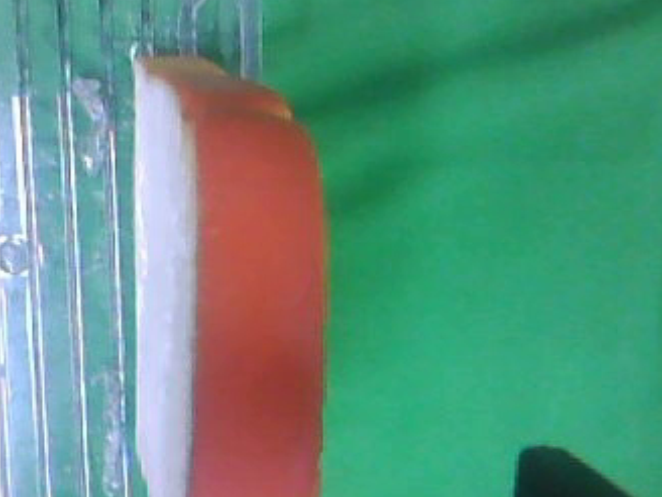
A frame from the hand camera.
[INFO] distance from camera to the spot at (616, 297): 29.0cm
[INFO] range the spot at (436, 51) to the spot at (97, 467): 14.9cm
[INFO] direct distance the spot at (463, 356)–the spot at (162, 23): 12.3cm
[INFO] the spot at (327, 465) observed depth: 29.0cm
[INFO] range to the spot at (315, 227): 14.7cm
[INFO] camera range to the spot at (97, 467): 28.2cm
